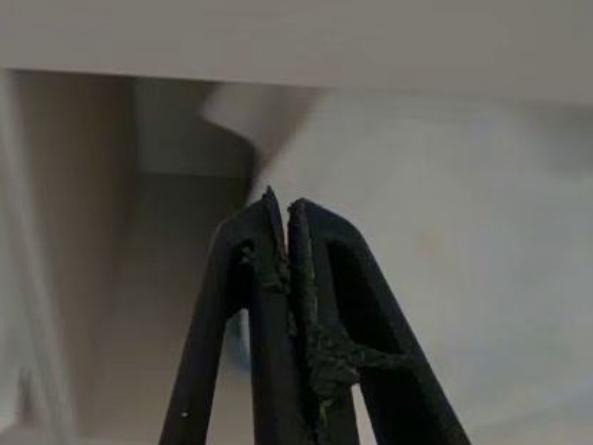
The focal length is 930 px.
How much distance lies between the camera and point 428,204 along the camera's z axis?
69.9 cm

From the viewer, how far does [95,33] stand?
0.490 metres

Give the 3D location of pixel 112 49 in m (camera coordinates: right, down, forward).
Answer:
(-0.098, -0.091, 0.496)

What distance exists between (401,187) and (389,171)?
17 mm

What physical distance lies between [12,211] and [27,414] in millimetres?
265

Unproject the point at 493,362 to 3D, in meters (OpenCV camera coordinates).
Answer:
(0.155, 0.113, 0.767)

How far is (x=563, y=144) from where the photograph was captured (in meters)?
0.667

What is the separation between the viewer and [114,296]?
88.2 centimetres

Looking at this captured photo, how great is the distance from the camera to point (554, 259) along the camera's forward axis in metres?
0.719

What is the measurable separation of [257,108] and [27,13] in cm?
25.9

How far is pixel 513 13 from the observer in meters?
0.471

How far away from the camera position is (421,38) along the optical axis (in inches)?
18.98

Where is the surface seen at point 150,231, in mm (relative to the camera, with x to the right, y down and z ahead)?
(-148, 10, 936)

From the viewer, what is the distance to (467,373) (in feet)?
2.522

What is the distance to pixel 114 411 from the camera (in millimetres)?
804

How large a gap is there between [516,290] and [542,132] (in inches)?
5.28
